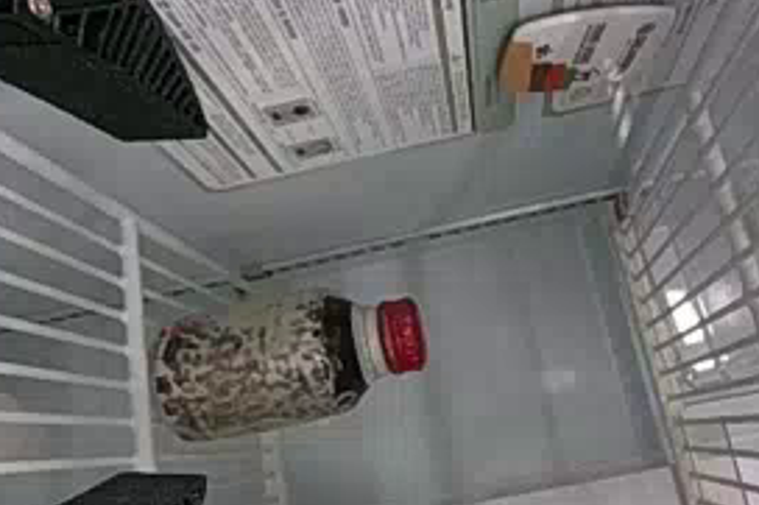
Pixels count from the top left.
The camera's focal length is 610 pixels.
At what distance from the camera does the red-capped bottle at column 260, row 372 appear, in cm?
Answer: 28.0 cm from the camera.
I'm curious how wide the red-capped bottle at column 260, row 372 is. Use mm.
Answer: Something like 59 mm.
